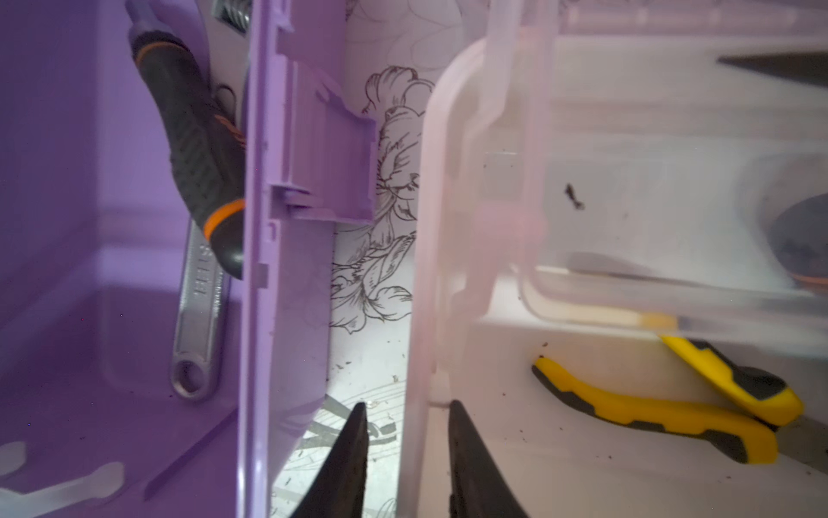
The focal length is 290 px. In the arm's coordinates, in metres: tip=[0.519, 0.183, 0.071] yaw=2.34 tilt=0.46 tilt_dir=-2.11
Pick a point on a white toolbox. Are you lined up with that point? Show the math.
White toolbox: pixel (514, 448)
Going straight down, the gripper lands at: (409, 420)
Offset right in the image ≈ 0.047 m
Offset up in the image ≈ -0.041 m
Image right, in the arm's axes = (cos(yaw), sin(yaw)) = (cos(2.34), sin(2.34)) = (-0.696, 0.718)
Image up, in the arm's axes = (-sin(yaw), cos(yaw)) = (-0.718, -0.696)
Move = offset right · image right + offset up · image up = 0.047 · (-0.696, 0.718) + (-0.041) · (-0.718, -0.696) = (-0.003, 0.062) m
Target = tip + move = (0.519, 0.183) + (-0.003, 0.062) = (0.516, 0.245) m
Length of the move = √((-0.003)² + 0.062²) = 0.062 m
Lined up (within 0.02 m)? 0.062 ≥ 0.02, so no
